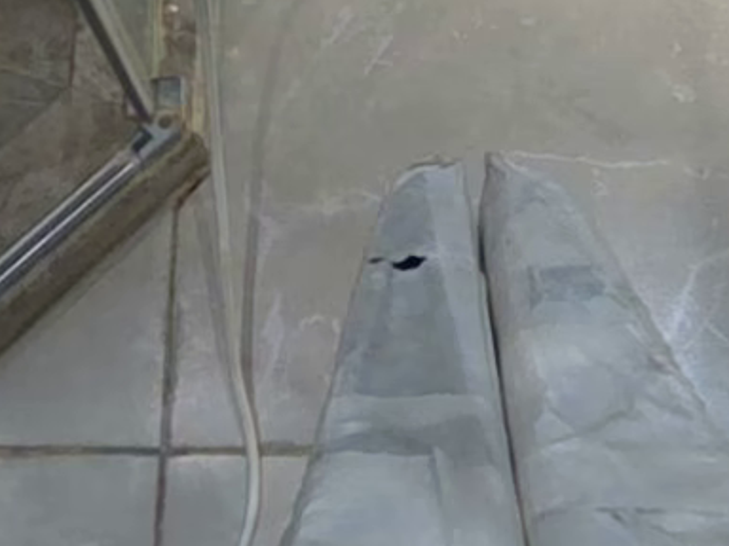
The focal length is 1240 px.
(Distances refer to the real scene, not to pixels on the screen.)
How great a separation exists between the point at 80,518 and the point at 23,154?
193 millimetres

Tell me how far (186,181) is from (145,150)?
3.3cm

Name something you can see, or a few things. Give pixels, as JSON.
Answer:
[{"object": "thin white cord", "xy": [255, 497]}]

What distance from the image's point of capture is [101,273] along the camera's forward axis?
0.658 meters

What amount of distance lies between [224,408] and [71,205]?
13.3 centimetres

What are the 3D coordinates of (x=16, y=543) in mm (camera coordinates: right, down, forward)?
(-175, 134, 618)

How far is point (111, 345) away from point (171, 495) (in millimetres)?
85

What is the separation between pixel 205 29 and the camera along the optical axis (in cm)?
68.0

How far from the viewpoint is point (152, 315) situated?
0.650m

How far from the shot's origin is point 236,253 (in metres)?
0.660

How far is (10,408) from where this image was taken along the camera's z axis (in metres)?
0.635

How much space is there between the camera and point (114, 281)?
656 millimetres

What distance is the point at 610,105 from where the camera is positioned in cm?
68.5

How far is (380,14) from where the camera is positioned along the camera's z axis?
69.5cm

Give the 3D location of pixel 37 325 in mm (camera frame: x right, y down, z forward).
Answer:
(-173, 26, 649)
